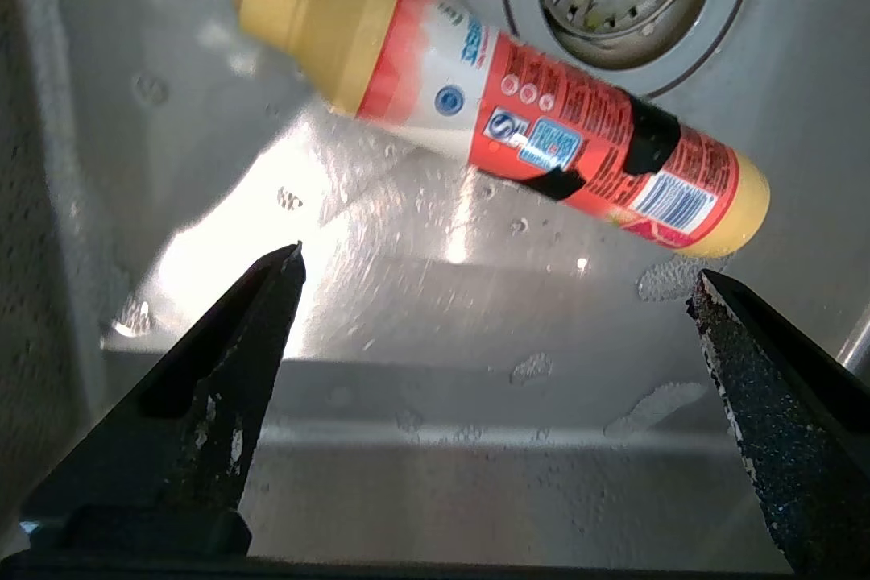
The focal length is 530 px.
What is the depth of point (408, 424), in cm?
31.8
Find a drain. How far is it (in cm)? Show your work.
Location: (627, 33)
Endpoints: (553, 35), (685, 35)
Apparent span = 685 - 553 = 132 px
Actual span ≈ 6.8 cm
Depth = focal length * actual span / apparent span = 530 * 6.8 / 132 = 27.3 cm
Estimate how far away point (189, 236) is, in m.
0.262
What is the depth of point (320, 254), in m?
0.278
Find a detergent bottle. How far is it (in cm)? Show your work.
Location: (546, 137)
Endpoints: (476, 167), (526, 45)
Apparent span = sqrt((526 - 476)^2 + (167 - 45)^2) = 132 px
Actual span ≈ 4.9 cm
Depth = focal length * actual span / apparent span = 530 * 4.9 / 132 = 19.7 cm
